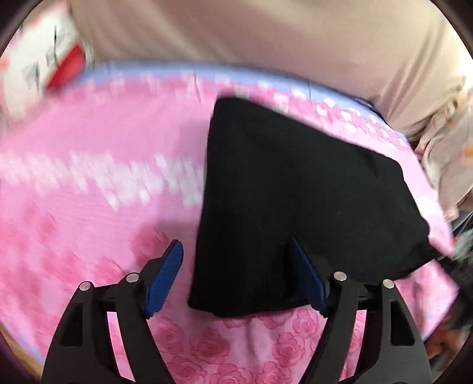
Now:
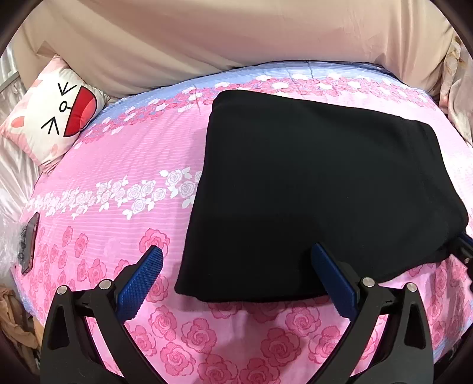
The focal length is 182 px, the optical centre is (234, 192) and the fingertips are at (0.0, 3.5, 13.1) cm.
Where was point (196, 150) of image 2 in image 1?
[196, 143]
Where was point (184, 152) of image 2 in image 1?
[183, 142]
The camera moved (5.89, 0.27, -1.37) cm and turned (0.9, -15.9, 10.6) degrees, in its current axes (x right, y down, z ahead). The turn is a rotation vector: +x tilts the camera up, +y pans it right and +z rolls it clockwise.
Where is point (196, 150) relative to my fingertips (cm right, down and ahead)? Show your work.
In image 1: (196, 143)
Lens distortion: small
With the camera's turn undone = (196, 143) rotated by (-0.9, 15.9, -10.6) degrees = (239, 150)
Shift in x = 239 - 196 = 43 px
Pixels from centre = 239 - 234 = 5 px
Depth = (focal length * move right - pixels from centre * move ahead) / shift = (182 * 5.89 - 5 * (-1.37)) / 43 = (1071.98 - (-6.85)) / 43 = 1078.83 / 43 = 25.1 cm
Right of the camera: about -5.4 cm
Down from the camera: about -5.9 cm
Offset = (right, down, depth) - fingertips = (-5.4, -5.9, 25.1) - (0.0, 3.5, 13.1) = (-5.4, -9.4, 12.0) cm
Would closing now pinch that exact spot? no
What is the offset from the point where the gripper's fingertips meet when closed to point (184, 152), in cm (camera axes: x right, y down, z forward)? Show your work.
In image 1: (183, 142)
Lens distortion: small
With the camera's turn undone = (183, 142) rotated by (-0.9, 15.9, -10.6) degrees = (227, 152)
Shift in x = 227 - 184 = 43 px
Pixels from centre = 227 - 234 = -7 px
Depth = (focal length * move right - pixels from centre * move ahead) / shift = (182 * 5.89 - (-7) * (-1.37)) / 43 = (1071.98 - 9.59) / 43 = 1062.39 / 43 = 24.7 cm
Right of the camera: about -7.1 cm
Down from the camera: about -5.6 cm
Offset = (right, down, depth) - fingertips = (-7.1, -5.6, 24.7) - (0.0, 3.5, 13.1) = (-7.1, -9.1, 11.6) cm
Would closing now pinch that exact spot? no
